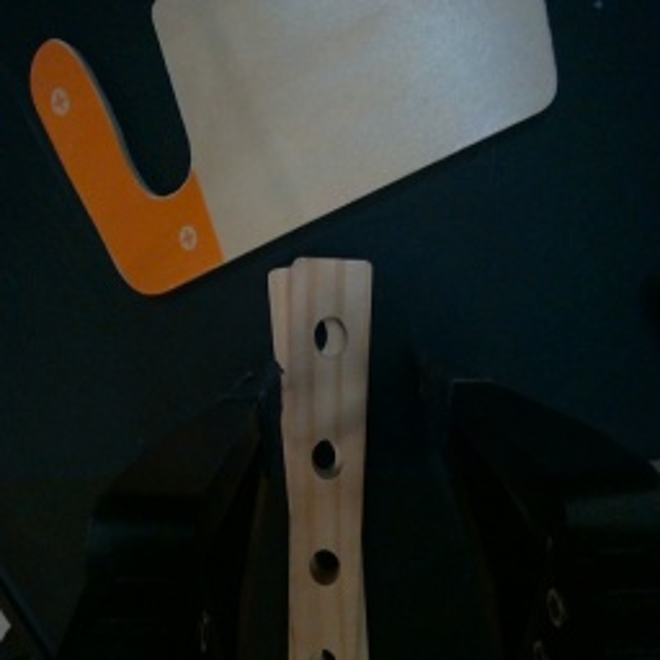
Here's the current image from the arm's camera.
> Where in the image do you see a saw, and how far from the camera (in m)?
column 362, row 104, 0.132 metres
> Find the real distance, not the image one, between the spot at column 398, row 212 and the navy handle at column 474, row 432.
Can't see any navy handle.
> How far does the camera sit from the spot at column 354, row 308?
0.139 metres.
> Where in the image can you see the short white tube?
Short white tube not found.
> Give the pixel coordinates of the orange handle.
column 117, row 168
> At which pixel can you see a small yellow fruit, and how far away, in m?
Can't see any small yellow fruit.
